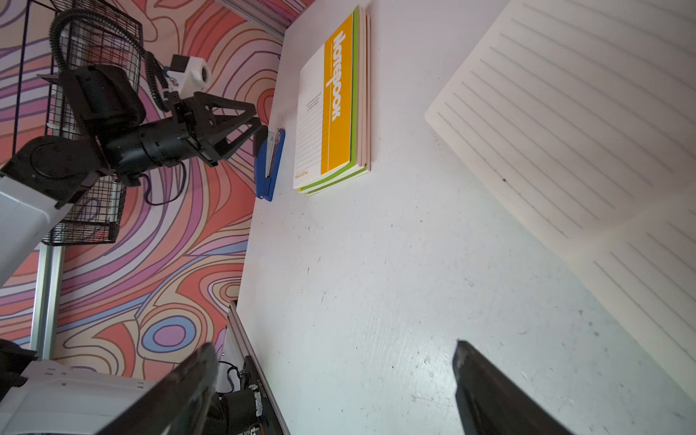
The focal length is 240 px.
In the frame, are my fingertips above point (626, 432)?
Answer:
yes
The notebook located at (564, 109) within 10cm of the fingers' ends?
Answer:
no
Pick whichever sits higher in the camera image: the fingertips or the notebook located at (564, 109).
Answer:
the notebook located at (564, 109)
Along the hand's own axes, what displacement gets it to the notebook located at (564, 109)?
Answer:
14.8cm right; 7.6cm up; 11.2cm forward
